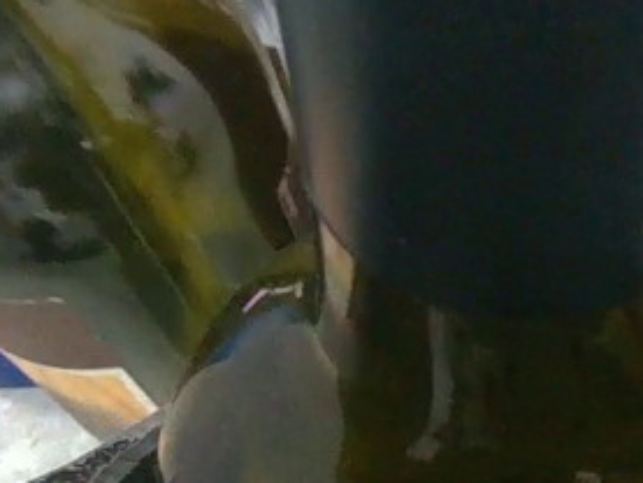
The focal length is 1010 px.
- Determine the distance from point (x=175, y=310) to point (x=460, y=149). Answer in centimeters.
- 13.4 centimeters
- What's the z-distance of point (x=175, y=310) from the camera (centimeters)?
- 19.5 centimeters
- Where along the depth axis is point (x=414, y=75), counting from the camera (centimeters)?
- 6.5 centimeters
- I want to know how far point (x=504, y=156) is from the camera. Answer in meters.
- 0.068 meters
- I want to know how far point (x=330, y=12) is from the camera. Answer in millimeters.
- 67 millimeters
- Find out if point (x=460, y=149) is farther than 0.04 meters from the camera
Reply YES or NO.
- YES
